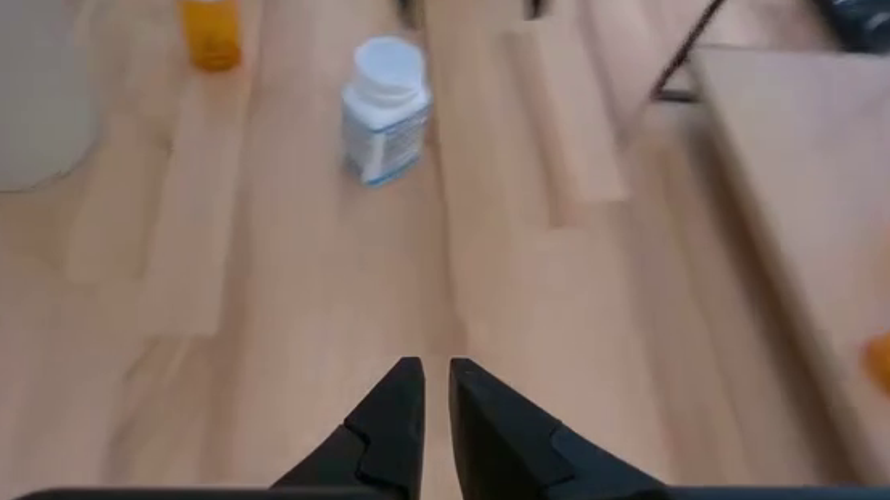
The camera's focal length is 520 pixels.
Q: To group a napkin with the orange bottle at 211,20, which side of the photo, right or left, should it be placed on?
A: left
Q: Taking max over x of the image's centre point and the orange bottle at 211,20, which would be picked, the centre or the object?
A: the centre
